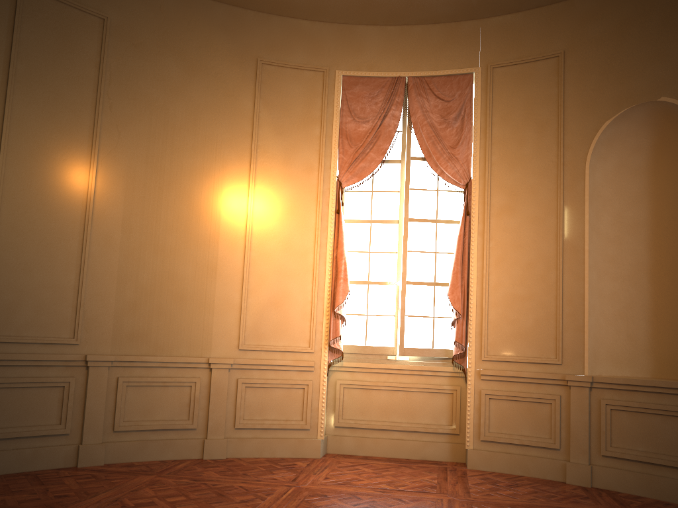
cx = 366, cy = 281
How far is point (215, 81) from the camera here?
554cm

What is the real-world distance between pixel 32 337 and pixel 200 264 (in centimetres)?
147

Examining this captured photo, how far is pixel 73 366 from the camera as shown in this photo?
4.73m

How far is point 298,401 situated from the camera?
548cm

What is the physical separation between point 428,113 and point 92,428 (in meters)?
4.13

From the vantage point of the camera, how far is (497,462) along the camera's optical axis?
5.15 metres

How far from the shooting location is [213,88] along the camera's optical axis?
5.52m

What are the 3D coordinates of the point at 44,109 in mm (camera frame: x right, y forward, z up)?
(-2556, 4670, 1366)

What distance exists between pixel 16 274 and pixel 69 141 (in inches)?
46.1

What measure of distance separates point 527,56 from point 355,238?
2362mm

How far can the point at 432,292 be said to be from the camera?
569 centimetres

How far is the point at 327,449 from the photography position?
569cm

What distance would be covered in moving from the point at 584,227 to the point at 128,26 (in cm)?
434

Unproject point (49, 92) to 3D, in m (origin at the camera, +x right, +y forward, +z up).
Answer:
(-2.53, 4.71, 1.51)

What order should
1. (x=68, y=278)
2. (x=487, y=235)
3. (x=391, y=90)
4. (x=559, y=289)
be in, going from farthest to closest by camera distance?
(x=391, y=90) → (x=487, y=235) → (x=559, y=289) → (x=68, y=278)

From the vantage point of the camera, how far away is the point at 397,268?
580cm

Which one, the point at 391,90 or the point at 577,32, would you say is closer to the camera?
the point at 577,32

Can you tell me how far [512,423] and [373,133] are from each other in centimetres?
300

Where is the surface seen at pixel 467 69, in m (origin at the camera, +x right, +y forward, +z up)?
(0.98, 5.69, 2.05)

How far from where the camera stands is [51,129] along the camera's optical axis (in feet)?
15.4

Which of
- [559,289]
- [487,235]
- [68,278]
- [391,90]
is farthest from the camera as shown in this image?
[391,90]

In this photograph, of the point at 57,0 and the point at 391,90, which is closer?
the point at 57,0

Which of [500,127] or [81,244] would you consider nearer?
[81,244]
